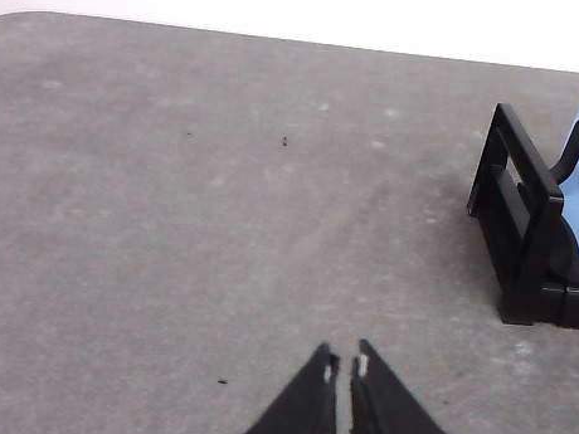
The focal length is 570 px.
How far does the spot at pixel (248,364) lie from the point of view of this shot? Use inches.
10.6
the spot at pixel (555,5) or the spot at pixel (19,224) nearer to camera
spot at pixel (19,224)
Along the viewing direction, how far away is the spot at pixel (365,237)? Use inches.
14.2
